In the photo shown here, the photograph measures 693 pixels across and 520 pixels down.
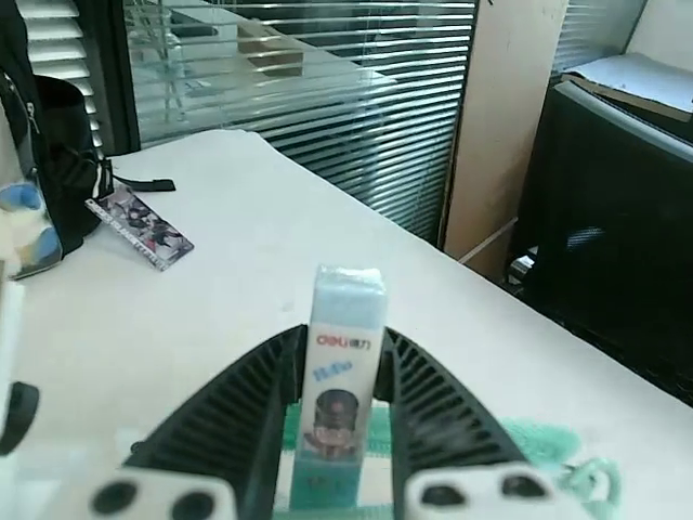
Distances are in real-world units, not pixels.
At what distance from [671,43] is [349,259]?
60.36 inches

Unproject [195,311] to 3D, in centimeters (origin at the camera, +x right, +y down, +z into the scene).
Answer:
(-14.8, 4.7, 44.9)

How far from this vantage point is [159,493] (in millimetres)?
72

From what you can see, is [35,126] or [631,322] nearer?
[35,126]

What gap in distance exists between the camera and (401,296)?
0.501 metres

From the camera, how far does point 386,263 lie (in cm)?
54.1

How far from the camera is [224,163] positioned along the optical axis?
679 mm

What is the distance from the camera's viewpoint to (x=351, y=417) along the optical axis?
0.128m

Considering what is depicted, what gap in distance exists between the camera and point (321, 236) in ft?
1.865

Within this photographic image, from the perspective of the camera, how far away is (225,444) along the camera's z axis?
3.43 inches

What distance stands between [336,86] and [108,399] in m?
0.693

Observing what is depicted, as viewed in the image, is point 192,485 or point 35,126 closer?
point 192,485

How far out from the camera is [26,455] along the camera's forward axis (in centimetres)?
32.2

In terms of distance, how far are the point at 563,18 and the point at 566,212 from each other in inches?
32.63

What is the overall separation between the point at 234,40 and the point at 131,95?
0.621 ft

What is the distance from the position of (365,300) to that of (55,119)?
0.421 meters

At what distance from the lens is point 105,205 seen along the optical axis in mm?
479

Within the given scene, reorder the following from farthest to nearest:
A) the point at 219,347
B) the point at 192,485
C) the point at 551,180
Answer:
1. the point at 551,180
2. the point at 219,347
3. the point at 192,485

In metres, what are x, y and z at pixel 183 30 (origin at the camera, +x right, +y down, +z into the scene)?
(-0.235, -0.311, 0.664)

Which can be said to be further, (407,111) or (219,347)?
(407,111)

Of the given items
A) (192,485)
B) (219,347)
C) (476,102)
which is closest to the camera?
(192,485)

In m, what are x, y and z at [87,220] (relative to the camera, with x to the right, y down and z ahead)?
(-0.264, -0.039, 0.479)

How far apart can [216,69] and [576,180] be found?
20.55 inches
